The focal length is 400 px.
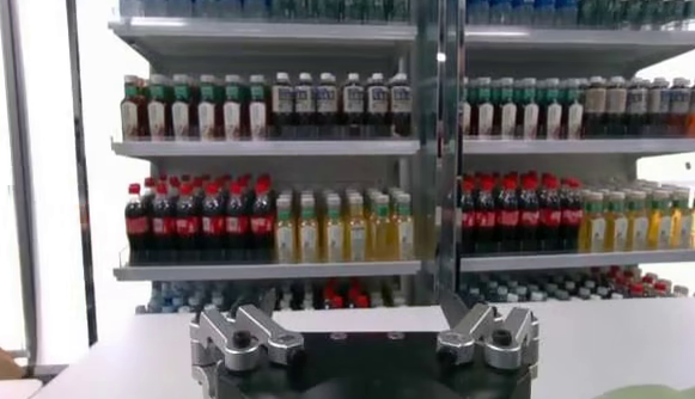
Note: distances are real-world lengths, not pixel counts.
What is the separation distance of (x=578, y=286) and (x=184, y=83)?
4.907 feet

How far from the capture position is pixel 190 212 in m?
1.127

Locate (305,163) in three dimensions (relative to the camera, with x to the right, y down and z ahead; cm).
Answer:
(-15.6, -13.5, 146.3)

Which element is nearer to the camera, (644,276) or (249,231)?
(249,231)

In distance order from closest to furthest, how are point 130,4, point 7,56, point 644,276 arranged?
point 130,4
point 644,276
point 7,56

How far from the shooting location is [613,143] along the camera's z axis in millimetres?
1245

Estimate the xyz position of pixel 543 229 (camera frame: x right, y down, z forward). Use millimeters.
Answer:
(619, 97, 1260)

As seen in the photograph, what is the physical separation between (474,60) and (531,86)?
0.916 feet

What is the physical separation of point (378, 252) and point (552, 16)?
935 mm

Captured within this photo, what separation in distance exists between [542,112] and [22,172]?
6.798 feet

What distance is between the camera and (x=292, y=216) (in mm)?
1184

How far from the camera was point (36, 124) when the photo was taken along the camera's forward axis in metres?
1.669

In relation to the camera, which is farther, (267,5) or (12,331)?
(12,331)

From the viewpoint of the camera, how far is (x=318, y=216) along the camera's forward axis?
1.208m

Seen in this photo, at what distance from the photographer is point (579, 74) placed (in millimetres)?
1582

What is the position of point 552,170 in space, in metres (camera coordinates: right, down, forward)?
(0.811, -0.116, 1.585)

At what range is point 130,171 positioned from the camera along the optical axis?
1.577 metres

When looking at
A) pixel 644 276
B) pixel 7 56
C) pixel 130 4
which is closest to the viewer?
pixel 130 4

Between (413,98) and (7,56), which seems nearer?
(413,98)

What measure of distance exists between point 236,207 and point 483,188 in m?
0.761

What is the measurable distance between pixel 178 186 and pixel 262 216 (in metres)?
0.301

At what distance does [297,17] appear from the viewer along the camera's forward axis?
46.82 inches

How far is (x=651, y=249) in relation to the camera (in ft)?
4.256
